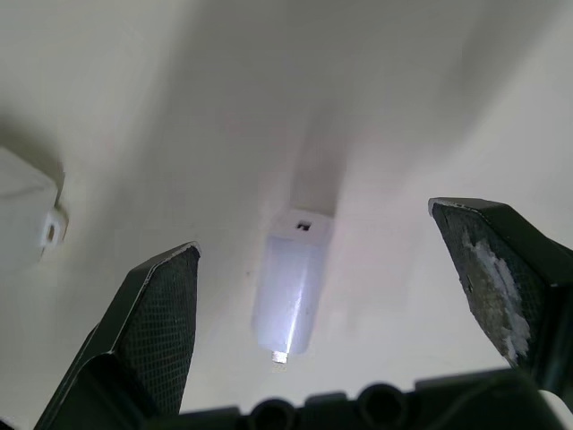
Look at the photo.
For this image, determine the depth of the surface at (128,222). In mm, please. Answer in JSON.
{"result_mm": 163}
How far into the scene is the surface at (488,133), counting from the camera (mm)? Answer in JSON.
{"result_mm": 126}
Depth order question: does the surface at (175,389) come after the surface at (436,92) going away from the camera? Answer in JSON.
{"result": false}
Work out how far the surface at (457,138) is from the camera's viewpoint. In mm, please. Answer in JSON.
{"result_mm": 128}
